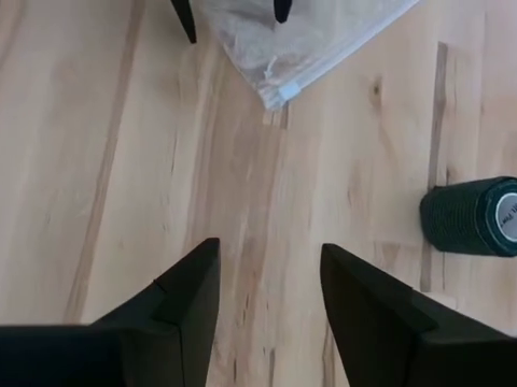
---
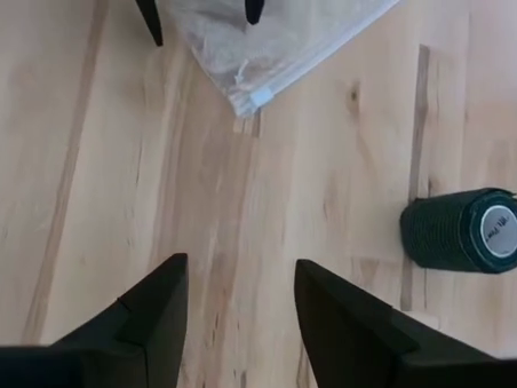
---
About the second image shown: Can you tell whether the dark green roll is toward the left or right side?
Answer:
right
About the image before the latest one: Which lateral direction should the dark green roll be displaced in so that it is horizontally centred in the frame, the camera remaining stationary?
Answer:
left
